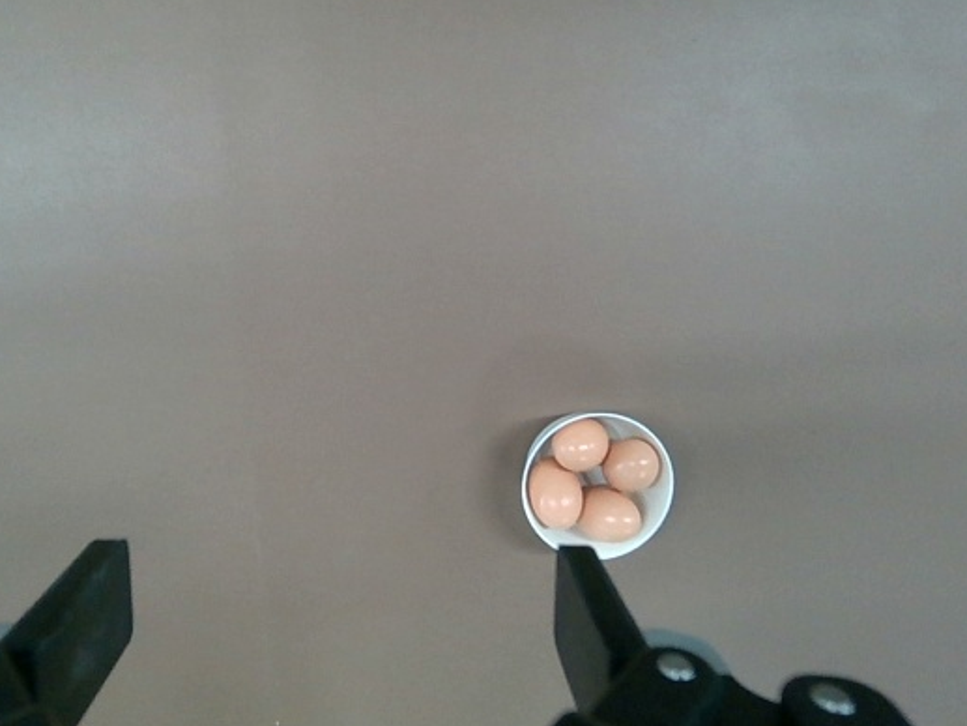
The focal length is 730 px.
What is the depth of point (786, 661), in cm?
62.3
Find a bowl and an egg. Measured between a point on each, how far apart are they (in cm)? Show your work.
Bowl: at (651, 500), depth ≈ 57.4 cm
Egg: at (556, 498), depth ≈ 56.0 cm
Difference in the image plane ≈ 7.9 cm
Depth difference = 57.4 - 56.0 = 1.4 cm
Distance = √(difference in the image plane² + depth difference²) = √(7.9² + 1.4²) = 8.0 cm
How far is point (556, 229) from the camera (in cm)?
58.5
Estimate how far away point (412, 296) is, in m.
0.589
